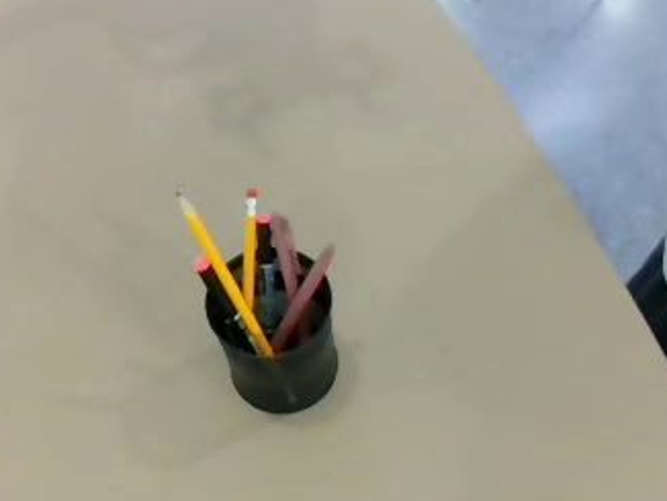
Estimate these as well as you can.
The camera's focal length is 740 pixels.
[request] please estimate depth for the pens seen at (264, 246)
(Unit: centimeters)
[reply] ~48.4cm.
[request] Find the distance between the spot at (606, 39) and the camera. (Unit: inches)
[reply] ~84.9in.
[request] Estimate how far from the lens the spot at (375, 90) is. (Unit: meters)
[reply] ~0.715m.
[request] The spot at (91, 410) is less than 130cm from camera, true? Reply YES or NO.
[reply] YES.
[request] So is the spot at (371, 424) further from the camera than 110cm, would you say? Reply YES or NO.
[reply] NO.
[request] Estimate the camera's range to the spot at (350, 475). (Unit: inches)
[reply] ~19.9in.
